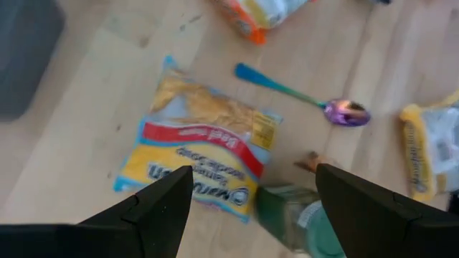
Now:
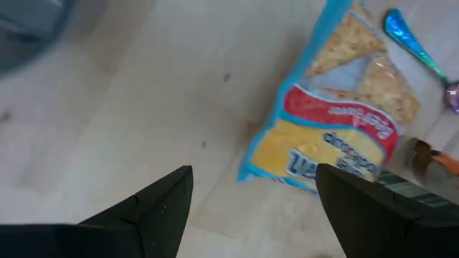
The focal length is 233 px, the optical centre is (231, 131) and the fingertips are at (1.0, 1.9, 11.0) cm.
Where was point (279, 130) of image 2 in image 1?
[138, 151]
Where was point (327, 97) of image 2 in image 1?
[174, 124]
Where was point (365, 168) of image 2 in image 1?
[225, 172]
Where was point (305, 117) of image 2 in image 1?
[158, 140]
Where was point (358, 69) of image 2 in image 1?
[182, 102]
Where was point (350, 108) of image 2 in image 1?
[196, 129]
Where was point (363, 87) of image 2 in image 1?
[194, 112]
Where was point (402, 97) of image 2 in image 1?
[232, 114]
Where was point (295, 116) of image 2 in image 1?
[150, 140]
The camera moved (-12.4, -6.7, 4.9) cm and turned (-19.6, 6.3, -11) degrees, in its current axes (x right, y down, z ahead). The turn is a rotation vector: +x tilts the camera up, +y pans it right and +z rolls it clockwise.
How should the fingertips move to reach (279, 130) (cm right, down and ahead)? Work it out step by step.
Same point in image 1: (138, 151)
Lens distortion: small
Corrected for the turn = (138, 151) rotated by (19.6, -6.3, 11) degrees = (107, 46)
Disparity in x = 107 − 279 = -172 px
Pixels from centre = 107 − 231 = -124 px
Depth = (focal length × move right − pixels from centre × move ahead) ÷ disparity = (233 × (-12.4) − (-124) × 4.9) ÷ (-172) = (-2889.2 − (-607.6)) ÷ (-172) = -2281.6 ÷ (-172) = 13.3 cm
Right of the camera = (x − centre x) × depth ÷ focal length = (279 − 231) × 13.3 ÷ 233 = 2.7 cm
Down from the camera = (y − centre y) × depth ÷ focal length = (130 − 131) × 13.3 ÷ 233 = -0.1 cm
From the fingertips = (right, down, depth) − fingertips = (2.7, -0.1, 13.3) − (1.0, 1.9, 11.0) = (1.7, -2.0, 2.3) cm
Between the fingers? no
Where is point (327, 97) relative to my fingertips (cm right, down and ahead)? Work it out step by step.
Same point in image 1: (174, 124)
Lens distortion: small
Corrected for the turn = (174, 124) rotated by (19.6, -6.3, 11) degrees = (151, 23)
Disparity in x = 151 − 327 = -176 px
Pixels from centre = 151 − 231 = -80 px
Depth = (focal length × move right − pixels from centre × move ahead) ÷ disparity = (233 × (-12.4) − (-80) × 4.9) ÷ (-176) = (-2889.2 − (-392)) ÷ (-176) = -2497.2 ÷ (-176) = 14.2 cm
Right of the camera = (x − centre x) × depth ÷ focal length = (327 − 231) × 14.2 ÷ 233 = 5.9 cm
Down from the camera = (y − centre y) × depth ÷ focal length = (97 − 131) × 14.2 ÷ 233 = -2.1 cm
From the fingertips = (right, down, depth) − fingertips = (5.9, -2.1, 14.2) − (1.0, 1.9, 11.0) = (4.9, -4.0, 3.2) cm
Between the fingers? no
